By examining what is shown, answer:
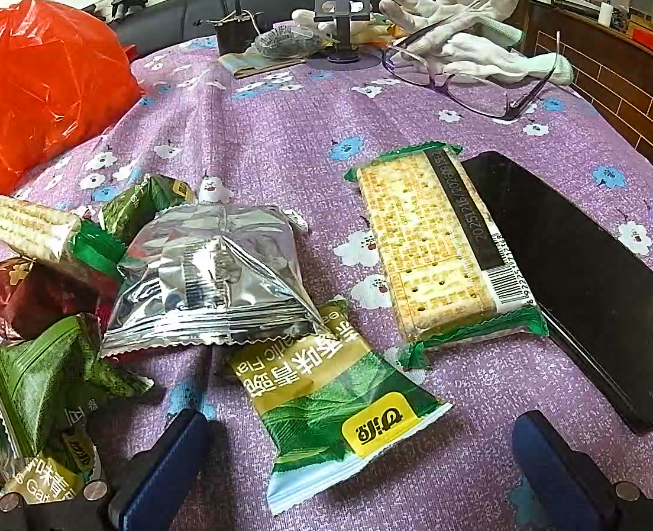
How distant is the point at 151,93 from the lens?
33.6 cm

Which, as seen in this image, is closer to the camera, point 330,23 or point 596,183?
point 596,183

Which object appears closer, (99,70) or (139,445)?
(139,445)

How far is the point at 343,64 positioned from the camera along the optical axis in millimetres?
353

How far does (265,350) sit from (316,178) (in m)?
0.122

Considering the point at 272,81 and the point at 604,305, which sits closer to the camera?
the point at 604,305

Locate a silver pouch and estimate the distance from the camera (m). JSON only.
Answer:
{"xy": [215, 282], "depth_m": 0.095}

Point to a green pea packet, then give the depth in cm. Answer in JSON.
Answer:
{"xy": [345, 402], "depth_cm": 9.1}

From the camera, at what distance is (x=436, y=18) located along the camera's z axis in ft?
1.000

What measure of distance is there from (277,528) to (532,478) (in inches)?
3.02

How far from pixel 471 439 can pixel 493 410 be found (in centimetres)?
1.3

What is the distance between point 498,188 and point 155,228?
0.527 ft

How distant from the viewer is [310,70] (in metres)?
0.339

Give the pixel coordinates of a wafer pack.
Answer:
(31, 227)

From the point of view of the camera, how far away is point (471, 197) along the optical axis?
0.136 m

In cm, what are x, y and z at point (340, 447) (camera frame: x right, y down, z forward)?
(0.3, 4.6, 8.5)

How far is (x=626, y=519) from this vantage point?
0.134ft

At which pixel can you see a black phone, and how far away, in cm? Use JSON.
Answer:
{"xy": [592, 289], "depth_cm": 12.4}

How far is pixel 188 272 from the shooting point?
97mm

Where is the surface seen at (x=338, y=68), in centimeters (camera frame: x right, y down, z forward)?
(0.8, -20.4, 33.7)

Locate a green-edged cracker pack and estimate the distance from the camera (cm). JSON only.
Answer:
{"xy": [438, 242], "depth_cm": 12.8}

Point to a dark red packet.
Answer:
(25, 295)

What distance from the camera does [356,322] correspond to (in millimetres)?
135
